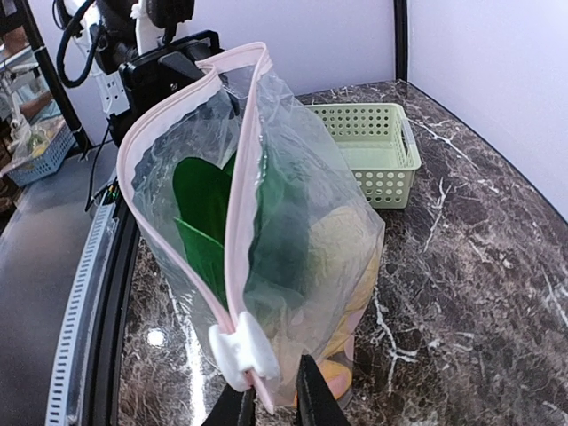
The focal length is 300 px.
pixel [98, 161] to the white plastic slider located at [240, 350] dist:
848 mm
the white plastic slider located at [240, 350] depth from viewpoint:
72 mm
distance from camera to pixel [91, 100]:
740 mm
